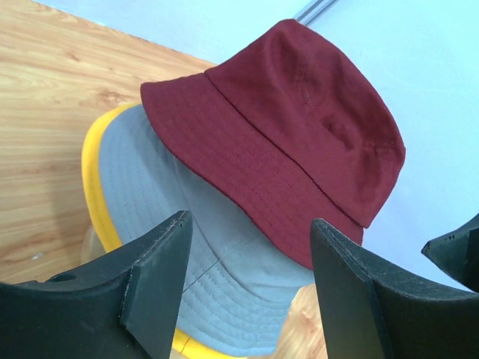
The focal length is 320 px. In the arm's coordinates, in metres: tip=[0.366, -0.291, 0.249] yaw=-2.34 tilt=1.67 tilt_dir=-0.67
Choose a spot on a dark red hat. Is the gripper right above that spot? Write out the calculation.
Dark red hat: pixel (275, 123)
Going straight down, the gripper lands at: (45, 353)
Offset right in the picture ≈ 0.014 m
Offset up in the picture ≈ 0.094 m
Picture right, in the arm's axes = (cos(yaw), sin(yaw)) = (cos(-2.34), sin(-2.34)) = (-0.696, -0.718)
Picture up, in the arm's axes = (-sin(yaw), cos(yaw)) = (0.718, -0.696)
Move = offset right · picture right + offset up · picture up = 0.014 · (-0.696, -0.718) + 0.094 · (0.718, -0.696) = (0.058, -0.075) m
Goal = tip + move = (0.366, -0.291) + (0.058, -0.075) = (0.424, -0.366) m
Length of the move = √(0.058² + (-0.075)²) = 0.095 m
Lined up (within 0.02 m)? 0.095 ≥ 0.02, so no
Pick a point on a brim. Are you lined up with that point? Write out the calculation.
Brim: pixel (207, 134)
Going straight down, the gripper lands at: (45, 353)
Offset right in the picture ≈ -0.016 m (measured in the arm's xy plane; from this camera angle, the point appears right of the landing spot)
Offset up in the picture ≈ 0.084 m
Picture right, in the arm's axes = (cos(yaw), sin(yaw)) = (cos(-2.34), sin(-2.34)) = (-0.696, -0.718)
Picture up, in the arm's axes = (-sin(yaw), cos(yaw)) = (0.718, -0.696)
Move = offset right · picture right + offset up · picture up = -0.016 · (-0.696, -0.718) + 0.084 · (0.718, -0.696) = (0.071, -0.047) m
Goal = tip + move = (0.366, -0.291) + (0.071, -0.047) = (0.437, -0.338) m
Length of the move = √(0.071² + (-0.047)²) = 0.085 m
Lined up (within 0.02 m)? 0.085 ≥ 0.02, so no
